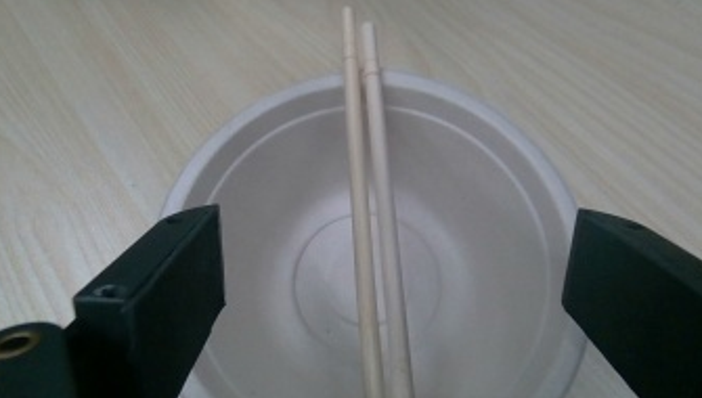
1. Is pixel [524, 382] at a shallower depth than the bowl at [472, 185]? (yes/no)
yes
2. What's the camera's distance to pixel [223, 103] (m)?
0.214 m
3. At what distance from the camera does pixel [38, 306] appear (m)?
0.174 m
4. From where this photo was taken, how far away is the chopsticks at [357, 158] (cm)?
14.6 cm
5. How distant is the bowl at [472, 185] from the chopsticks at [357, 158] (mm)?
49 mm
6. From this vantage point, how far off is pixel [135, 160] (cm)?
20.1 cm
